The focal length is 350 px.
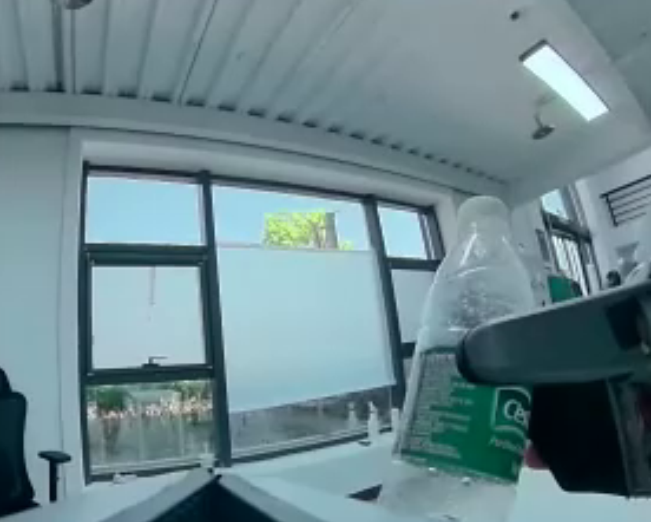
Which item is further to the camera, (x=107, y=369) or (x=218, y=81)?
(x=218, y=81)

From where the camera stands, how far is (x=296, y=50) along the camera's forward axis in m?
2.139

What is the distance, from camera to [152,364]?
2.010 m

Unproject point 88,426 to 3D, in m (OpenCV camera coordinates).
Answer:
(-1.379, 1.005, 1.675)

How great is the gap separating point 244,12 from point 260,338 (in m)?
2.073

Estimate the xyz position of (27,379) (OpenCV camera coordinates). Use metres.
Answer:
(-1.496, 0.599, 1.333)

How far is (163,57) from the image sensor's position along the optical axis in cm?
189.0

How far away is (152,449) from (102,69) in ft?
8.061

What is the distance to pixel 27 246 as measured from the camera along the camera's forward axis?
1527 mm

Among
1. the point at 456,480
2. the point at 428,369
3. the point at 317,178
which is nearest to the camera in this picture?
the point at 456,480

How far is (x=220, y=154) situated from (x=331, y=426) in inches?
87.61

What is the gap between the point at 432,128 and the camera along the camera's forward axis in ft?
10.742

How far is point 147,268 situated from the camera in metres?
2.176

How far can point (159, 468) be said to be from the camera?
183.1 cm

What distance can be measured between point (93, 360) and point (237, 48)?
2122 millimetres

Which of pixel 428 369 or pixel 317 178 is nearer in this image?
pixel 428 369

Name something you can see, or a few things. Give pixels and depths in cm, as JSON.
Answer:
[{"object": "bottle", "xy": [454, 421], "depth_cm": 15.3}]

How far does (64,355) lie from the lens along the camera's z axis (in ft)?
4.899
